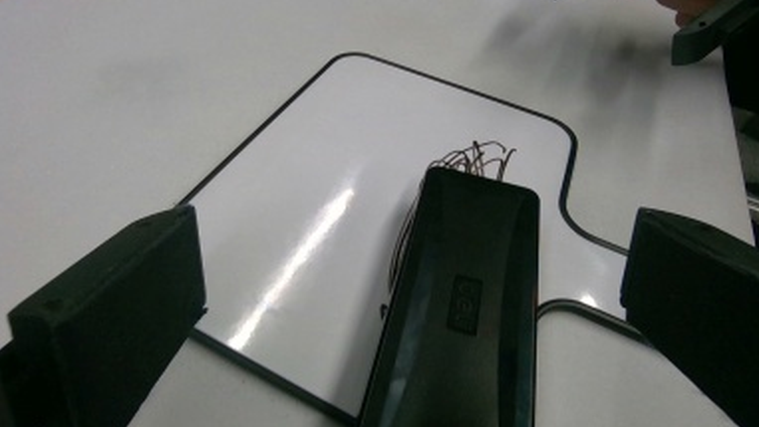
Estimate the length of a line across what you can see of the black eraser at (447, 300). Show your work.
Actual span: about 5.0 cm
Opposite edges: (392, 299), (535, 303)
Apparent span = sqrt((535 - 392)^2 + (303 - 299)^2) = 143 px
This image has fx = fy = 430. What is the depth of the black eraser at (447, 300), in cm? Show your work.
Distance = focal length * actual span / apparent span = 430 * 5.0 / 143 = 15.0 cm
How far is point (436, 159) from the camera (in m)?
0.232
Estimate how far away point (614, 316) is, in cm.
17.7
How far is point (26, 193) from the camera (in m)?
0.200
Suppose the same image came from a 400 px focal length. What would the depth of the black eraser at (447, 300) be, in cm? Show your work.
Distance = focal length * actual span / apparent span = 400 * 5.0 / 143 = 14.0 cm
